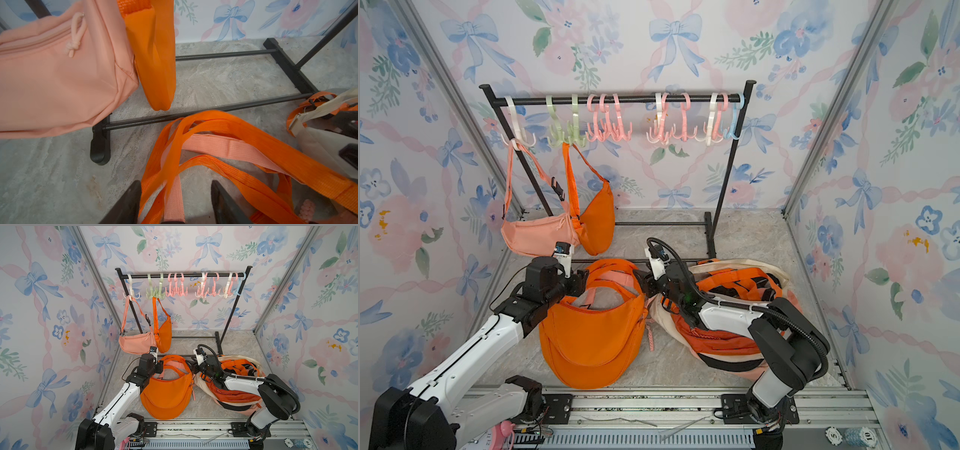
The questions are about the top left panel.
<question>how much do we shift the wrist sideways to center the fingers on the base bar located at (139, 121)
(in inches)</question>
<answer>left 3.3</answer>
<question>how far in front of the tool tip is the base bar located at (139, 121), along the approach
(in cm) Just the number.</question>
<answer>18.4</answer>
